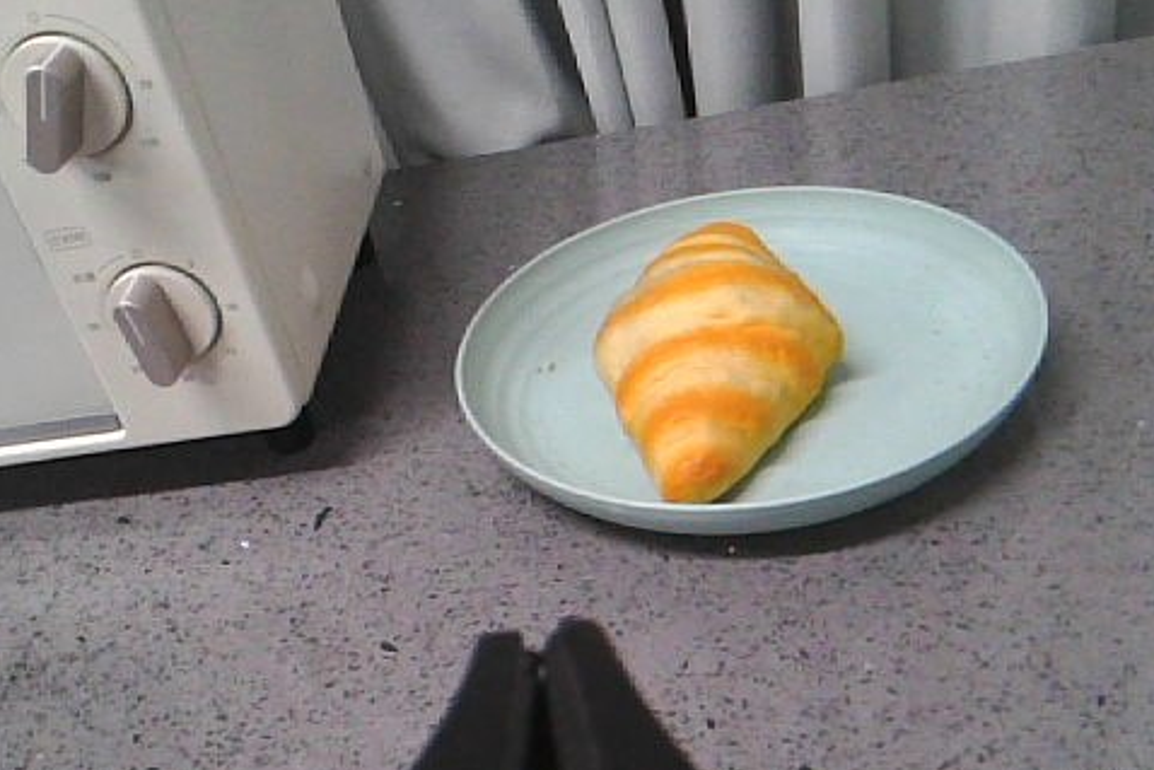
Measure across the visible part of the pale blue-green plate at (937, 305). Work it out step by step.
Physical size ~ 19.3 cm
Edges: (460, 397), (1047, 324)
Size in pixels = sqrt((1047 - 460)**2 + (397 - 324)**2) = 592 px
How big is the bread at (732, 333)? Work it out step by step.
Physical size ~ 7.6 cm
Edges: (630, 436), (792, 274)
Size in pixels = sqrt((792 - 630)**2 + (436 - 274)**2) = 229 px
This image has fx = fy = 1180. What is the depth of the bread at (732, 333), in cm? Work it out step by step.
Depth = focal length * physical size / size in pixels = 1180 * 7.6 / 229 = 39.2 cm
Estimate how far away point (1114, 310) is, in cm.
41.7
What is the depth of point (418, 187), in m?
0.630
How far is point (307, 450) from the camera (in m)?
0.445
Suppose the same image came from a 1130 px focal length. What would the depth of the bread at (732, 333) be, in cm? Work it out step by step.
Depth = focal length * physical size / size in pixels = 1130 * 7.6 / 229 = 37.5 cm
